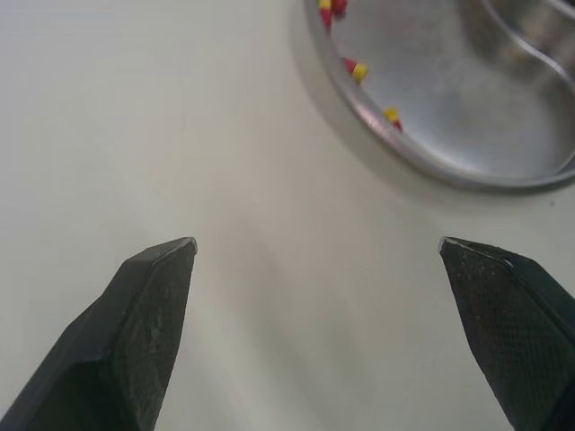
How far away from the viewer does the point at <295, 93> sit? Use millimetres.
191
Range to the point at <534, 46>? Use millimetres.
182
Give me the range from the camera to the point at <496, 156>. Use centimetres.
17.5
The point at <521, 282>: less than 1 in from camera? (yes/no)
No.
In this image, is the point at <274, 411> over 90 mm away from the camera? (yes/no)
Yes.
